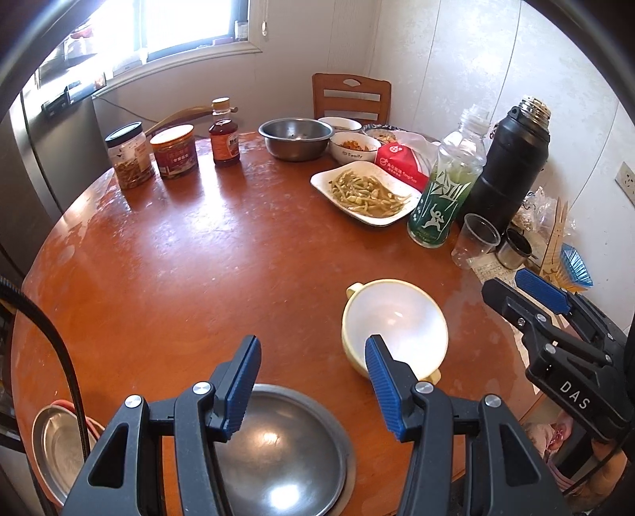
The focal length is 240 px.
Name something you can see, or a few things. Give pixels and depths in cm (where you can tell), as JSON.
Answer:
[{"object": "steel bowl", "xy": [278, 449]}, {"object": "sauce bottle", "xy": [225, 137], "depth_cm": 41.0}, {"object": "cream bowl", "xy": [393, 326], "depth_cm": 27.0}, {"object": "round wooden table", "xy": [198, 258], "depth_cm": 31.4}]

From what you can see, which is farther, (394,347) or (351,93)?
(351,93)

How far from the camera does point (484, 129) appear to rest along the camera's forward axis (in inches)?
7.90

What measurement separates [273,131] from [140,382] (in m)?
0.55

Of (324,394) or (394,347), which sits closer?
(324,394)

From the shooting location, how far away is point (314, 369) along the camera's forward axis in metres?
0.24

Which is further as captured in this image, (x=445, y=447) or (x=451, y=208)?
(x=451, y=208)

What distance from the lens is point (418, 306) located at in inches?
10.05

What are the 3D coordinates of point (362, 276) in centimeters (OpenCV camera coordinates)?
(6.3, -0.2, 31.8)

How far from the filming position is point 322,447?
15.4 centimetres

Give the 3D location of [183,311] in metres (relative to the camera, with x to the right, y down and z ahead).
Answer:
(-0.160, 0.041, 0.265)

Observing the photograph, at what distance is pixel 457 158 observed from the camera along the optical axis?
23.8 centimetres

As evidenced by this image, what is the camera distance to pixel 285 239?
1.136ft

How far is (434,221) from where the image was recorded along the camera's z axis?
0.32 metres

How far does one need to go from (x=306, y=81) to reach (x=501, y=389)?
4.810 ft

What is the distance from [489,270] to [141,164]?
0.73 meters

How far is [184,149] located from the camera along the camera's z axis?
15.85 inches

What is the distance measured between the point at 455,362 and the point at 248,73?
1399 millimetres
